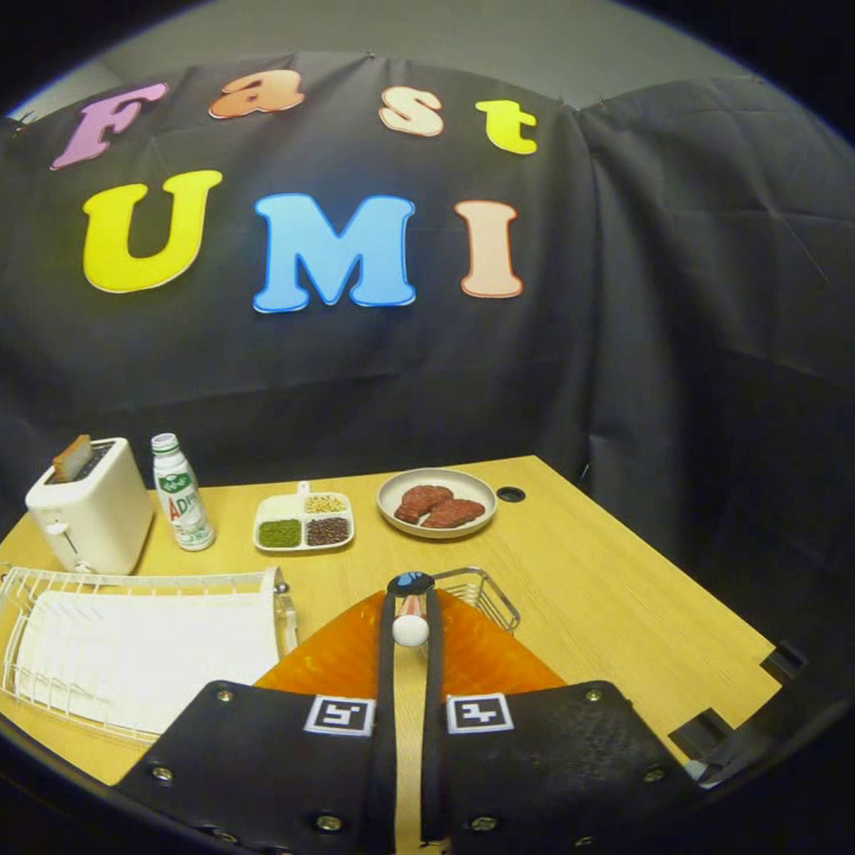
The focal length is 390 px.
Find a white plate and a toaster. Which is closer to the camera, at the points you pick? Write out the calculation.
White plate: pixel (468, 488), depth ≈ 65.4 cm
Toaster: pixel (88, 502), depth ≈ 33.8 cm
Compare the depths: 33.8 < 65.4
Answer: toaster
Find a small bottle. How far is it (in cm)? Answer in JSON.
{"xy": [183, 506], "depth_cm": 45.6}
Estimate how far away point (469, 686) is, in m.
0.08
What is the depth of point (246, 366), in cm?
73.8
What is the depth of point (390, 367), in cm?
86.1
